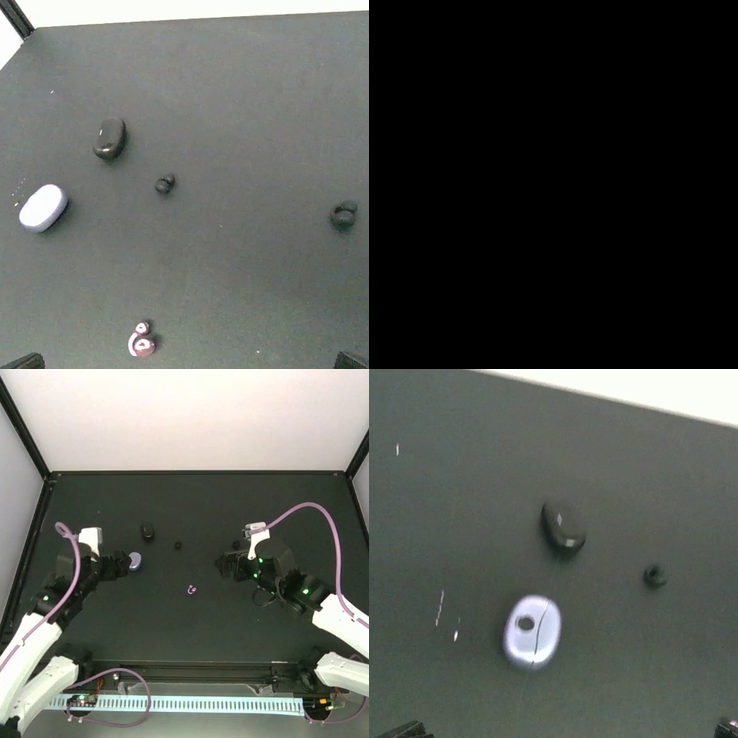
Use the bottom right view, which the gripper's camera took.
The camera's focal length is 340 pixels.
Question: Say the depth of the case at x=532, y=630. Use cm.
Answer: Somewhere near 28.2 cm.

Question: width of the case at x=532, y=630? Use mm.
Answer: 47 mm

